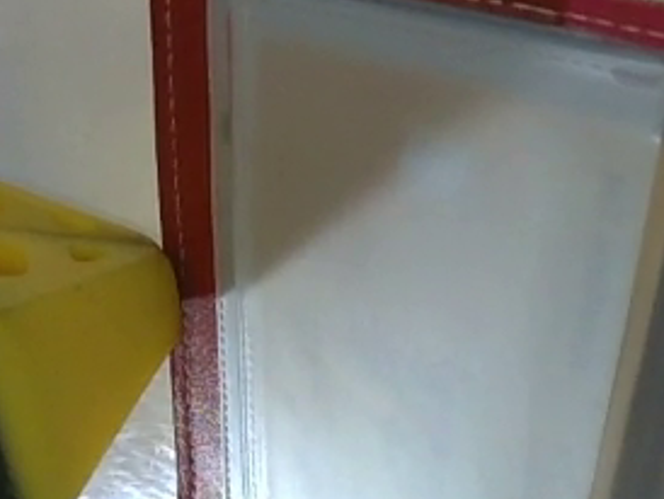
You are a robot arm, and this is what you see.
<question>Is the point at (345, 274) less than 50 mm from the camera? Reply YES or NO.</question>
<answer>NO</answer>
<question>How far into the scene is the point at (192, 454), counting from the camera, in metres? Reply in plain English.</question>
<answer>The camera sees the point at (192, 454) at a depth of 0.173 m.</answer>
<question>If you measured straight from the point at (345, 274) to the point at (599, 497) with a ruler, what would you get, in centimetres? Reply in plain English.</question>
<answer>The point at (599, 497) lies at a distance from the point at (345, 274) of about 4.2 cm.</answer>
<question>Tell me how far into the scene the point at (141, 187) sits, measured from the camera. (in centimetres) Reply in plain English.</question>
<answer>From the viewpoint of this photo, the point at (141, 187) is 15.8 cm away.</answer>
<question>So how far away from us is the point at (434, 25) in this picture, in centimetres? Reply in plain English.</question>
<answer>The camera is separated from the point at (434, 25) by 10.1 cm.</answer>
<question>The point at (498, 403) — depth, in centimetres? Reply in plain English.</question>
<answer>Seen from the camera, the point at (498, 403) lies at a depth of 11.3 cm.</answer>
